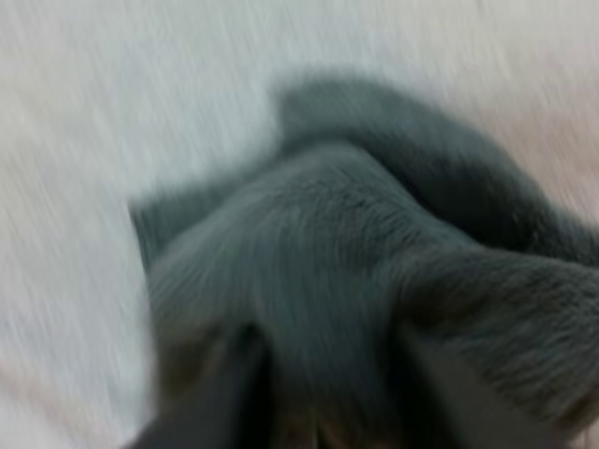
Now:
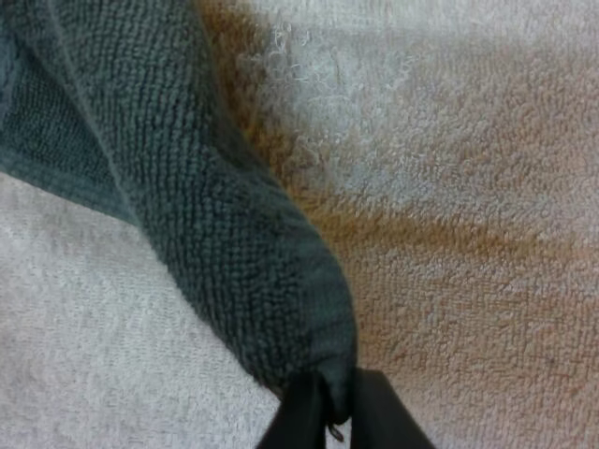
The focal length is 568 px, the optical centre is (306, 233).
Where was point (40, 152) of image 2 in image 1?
out of view
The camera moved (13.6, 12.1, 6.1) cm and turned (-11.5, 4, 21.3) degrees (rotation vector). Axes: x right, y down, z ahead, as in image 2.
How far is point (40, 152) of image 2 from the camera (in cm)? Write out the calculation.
In image 1: out of view, so can't triangulate
Estimated depth ≈ 18.5 cm
